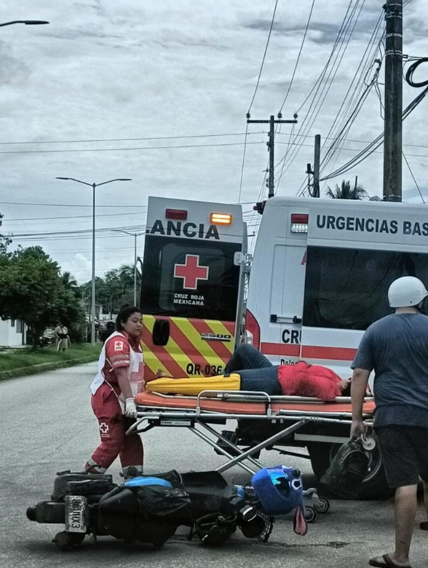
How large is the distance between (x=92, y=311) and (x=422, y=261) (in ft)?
156

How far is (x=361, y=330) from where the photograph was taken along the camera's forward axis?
9289mm

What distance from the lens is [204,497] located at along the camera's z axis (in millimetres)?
6713

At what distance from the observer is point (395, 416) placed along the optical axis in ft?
19.7

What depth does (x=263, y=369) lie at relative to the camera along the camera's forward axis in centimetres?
798

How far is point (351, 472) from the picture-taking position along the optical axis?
836cm

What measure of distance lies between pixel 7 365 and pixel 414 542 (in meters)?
25.7

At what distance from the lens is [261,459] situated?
11.5 m

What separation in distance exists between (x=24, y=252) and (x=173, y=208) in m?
34.1

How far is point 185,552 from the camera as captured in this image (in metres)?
6.51

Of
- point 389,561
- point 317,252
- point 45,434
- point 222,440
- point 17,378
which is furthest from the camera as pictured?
point 17,378

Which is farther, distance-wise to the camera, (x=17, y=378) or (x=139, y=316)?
(x=17, y=378)

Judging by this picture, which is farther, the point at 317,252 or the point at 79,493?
the point at 317,252

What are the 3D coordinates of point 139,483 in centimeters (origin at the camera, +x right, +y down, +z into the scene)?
(-50, 134, 644)

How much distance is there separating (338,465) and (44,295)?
30.4 metres

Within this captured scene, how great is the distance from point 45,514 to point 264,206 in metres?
4.17

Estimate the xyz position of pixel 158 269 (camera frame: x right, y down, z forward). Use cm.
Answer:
(-62, -17, 1091)

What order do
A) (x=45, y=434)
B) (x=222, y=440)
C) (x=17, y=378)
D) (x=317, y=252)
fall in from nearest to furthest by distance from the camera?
(x=222, y=440) → (x=317, y=252) → (x=45, y=434) → (x=17, y=378)

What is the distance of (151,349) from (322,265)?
8.62 ft

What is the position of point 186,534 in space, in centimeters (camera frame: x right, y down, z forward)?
(-20, 184, 707)

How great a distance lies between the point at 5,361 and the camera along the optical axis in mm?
32047

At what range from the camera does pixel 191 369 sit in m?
11.1

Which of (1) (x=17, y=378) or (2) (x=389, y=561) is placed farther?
(1) (x=17, y=378)
